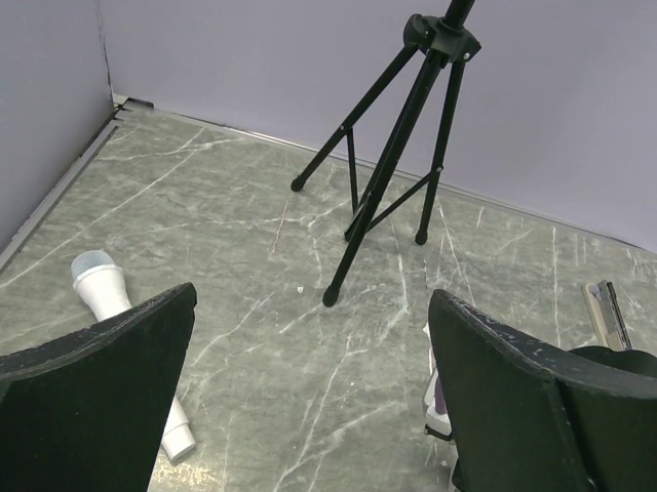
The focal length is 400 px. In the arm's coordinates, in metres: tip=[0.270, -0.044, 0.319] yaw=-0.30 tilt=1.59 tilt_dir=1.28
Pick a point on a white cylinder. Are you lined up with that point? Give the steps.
White cylinder: pixel (112, 297)
Where the gripper would land if lowered vertically: (229, 472)
Offset right in the picture: about -0.148 m
Offset up in the picture: about 0.141 m
Picture right, in the arm's axes = (cos(yaw), sin(yaw)) = (cos(-0.30), sin(-0.30)) = (0.955, -0.296)
Picture up, in the arm's axes = (-sin(yaw), cos(yaw)) = (0.296, 0.955)
Move = offset right * picture right + offset up * picture up = -0.148 * (0.955, -0.296) + 0.141 * (0.296, 0.955) = (-0.100, 0.178) m
New position = tip + move = (0.270, -0.044) + (-0.100, 0.178) = (0.170, 0.134) m
Length of the move = sqrt((-0.100)^2 + 0.178^2) = 0.204 m
Lined up (within 0.02 m)? 0.204 >= 0.02, so no
